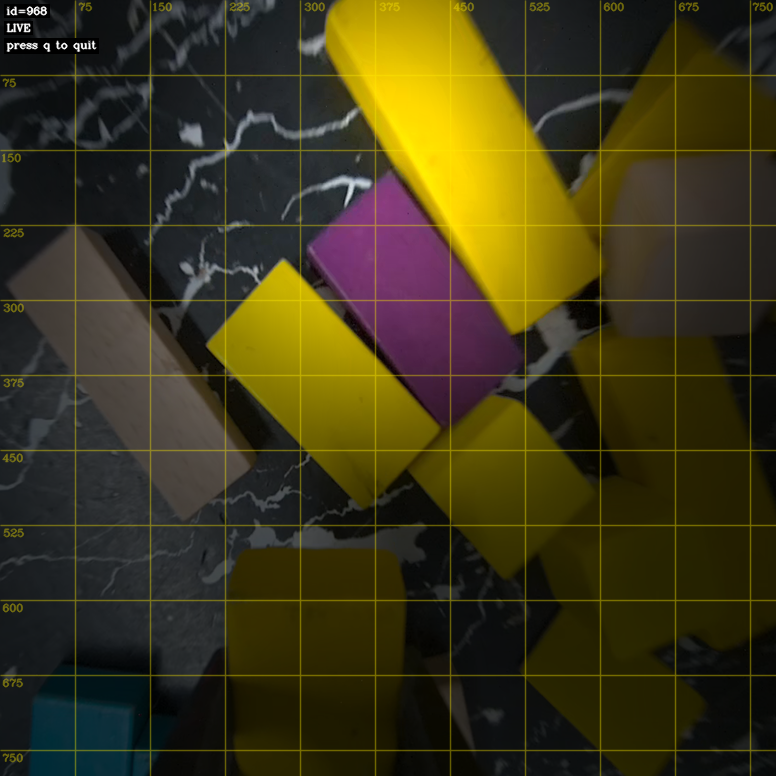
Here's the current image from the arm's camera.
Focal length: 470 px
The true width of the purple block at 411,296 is 29 mm.
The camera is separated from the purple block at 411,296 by 123 mm.
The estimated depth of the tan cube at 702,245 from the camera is 101 mm.
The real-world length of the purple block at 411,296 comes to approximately 58 mm.
